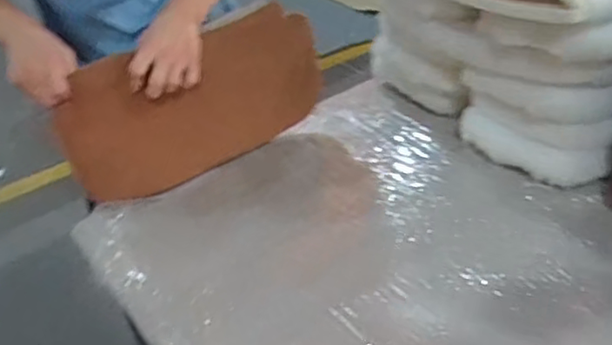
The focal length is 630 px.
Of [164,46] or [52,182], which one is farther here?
[52,182]

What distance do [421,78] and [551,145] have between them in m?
0.284

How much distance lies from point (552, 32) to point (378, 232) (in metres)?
0.362

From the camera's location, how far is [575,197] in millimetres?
958

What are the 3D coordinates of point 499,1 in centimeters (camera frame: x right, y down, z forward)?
(26.5, -23.4, 89.1)

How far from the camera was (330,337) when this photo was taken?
785 mm

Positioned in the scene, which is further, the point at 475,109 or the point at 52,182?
the point at 52,182

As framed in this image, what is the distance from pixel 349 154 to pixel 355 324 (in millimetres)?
378

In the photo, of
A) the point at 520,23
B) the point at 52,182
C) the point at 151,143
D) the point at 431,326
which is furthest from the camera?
the point at 52,182

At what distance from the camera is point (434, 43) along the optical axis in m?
1.088

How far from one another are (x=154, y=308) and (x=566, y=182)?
0.653 metres

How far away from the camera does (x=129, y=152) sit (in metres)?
0.982

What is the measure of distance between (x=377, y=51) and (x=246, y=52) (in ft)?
1.130

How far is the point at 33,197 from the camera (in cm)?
216.0

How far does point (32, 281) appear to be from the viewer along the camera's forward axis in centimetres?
185.8

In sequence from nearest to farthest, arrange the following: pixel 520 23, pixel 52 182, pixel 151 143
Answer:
pixel 520 23, pixel 151 143, pixel 52 182

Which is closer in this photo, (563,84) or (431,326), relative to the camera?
(431,326)

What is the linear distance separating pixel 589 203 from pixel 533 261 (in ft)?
0.505

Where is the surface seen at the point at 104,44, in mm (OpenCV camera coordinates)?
(-316, -200, 991)

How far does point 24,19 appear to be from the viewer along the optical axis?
0.908 meters

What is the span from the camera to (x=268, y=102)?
1106 mm

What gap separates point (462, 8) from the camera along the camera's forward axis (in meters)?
0.963

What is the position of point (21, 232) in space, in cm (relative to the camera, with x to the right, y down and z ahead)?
(-96.7, 20.3, 211.2)
